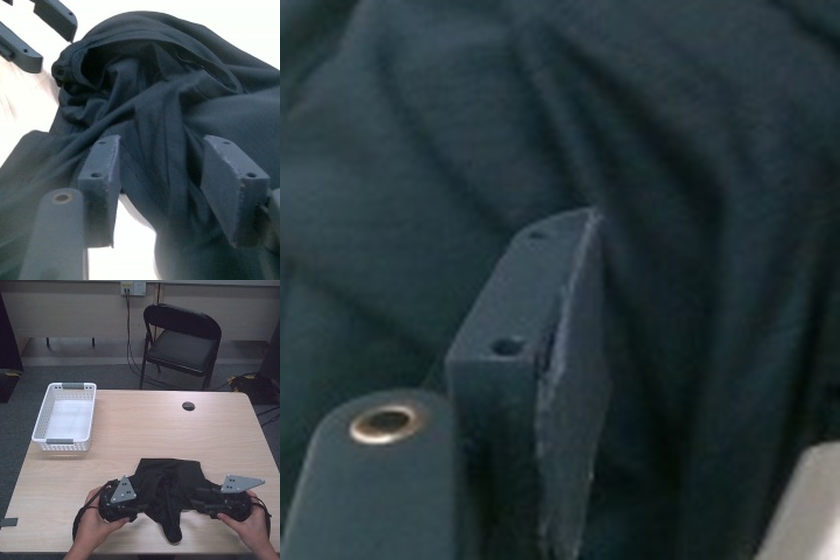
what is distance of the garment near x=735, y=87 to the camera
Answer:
13.4 centimeters or so.
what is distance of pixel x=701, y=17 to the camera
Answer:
13.8 centimeters or so.
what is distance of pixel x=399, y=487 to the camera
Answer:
6.3 centimeters or so.
